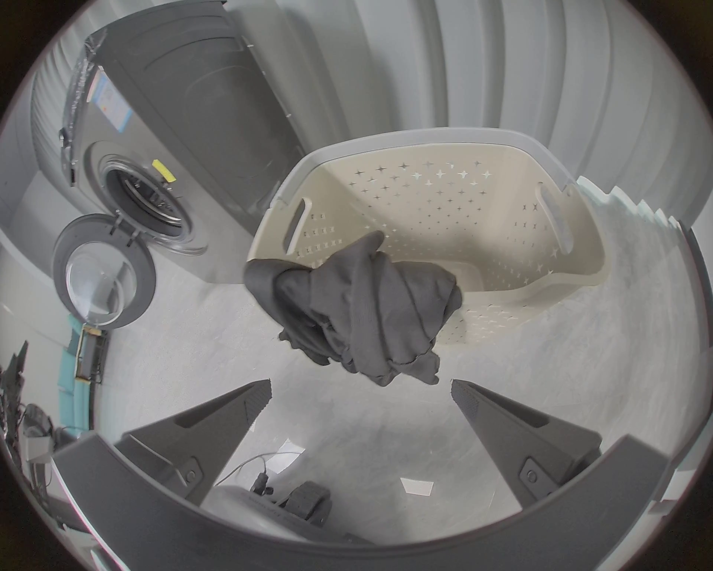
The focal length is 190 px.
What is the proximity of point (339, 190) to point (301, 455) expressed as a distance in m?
0.64

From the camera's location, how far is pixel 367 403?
416 mm

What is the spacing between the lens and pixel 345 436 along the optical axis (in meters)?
0.39

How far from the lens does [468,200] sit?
317 mm

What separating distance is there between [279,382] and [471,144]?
69.6cm

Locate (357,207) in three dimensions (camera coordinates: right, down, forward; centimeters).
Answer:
(-0.2, -16.5, 39.4)

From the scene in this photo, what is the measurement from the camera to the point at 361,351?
17.3 cm

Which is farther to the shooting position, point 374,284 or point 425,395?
point 425,395

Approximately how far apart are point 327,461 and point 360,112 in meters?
1.02

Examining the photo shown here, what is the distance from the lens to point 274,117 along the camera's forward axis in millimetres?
401

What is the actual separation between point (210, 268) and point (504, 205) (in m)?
0.89

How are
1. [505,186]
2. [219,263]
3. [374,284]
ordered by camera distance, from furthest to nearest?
[219,263] > [505,186] > [374,284]

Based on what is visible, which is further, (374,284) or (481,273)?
(481,273)

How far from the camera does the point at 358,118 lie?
20.38 inches

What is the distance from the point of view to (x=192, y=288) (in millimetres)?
862

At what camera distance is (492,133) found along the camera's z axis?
20.2 cm

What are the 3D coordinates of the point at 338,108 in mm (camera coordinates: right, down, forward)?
(-63, -584, 495)

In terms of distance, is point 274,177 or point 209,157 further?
point 274,177

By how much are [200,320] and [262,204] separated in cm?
68.5

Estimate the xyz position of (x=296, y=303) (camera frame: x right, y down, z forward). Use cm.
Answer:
(-5.9, 1.7, 17.9)

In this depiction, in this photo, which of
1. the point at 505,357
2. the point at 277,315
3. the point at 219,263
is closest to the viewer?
the point at 277,315

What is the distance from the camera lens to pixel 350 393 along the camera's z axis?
439 mm

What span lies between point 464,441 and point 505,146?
1.847 feet
